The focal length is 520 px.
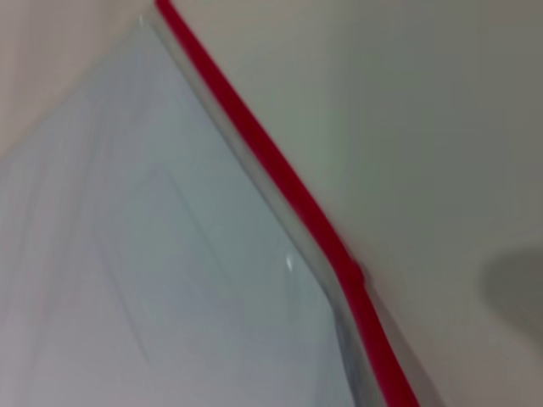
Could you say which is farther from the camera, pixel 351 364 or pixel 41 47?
pixel 41 47

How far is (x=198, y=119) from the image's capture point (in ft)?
0.934

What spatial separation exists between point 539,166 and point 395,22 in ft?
0.298

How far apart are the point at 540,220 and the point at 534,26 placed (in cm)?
7.6

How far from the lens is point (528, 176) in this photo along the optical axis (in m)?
0.184

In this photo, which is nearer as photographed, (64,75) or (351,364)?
(351,364)

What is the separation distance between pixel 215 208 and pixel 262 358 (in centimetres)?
7.8

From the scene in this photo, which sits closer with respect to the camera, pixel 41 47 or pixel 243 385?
pixel 243 385

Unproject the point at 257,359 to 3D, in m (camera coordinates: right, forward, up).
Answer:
(-0.004, 0.226, -0.067)

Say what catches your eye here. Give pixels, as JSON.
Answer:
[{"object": "zipper", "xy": [280, 179]}]

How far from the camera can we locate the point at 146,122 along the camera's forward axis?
30.7cm

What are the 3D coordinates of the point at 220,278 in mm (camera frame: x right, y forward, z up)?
(-22, 247, -35)

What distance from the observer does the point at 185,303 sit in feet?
0.837

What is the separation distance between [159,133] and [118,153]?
0.033 metres

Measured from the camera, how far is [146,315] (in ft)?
0.876

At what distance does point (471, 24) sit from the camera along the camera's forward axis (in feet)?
0.693

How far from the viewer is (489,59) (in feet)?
0.667

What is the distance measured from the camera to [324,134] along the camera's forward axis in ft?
0.771
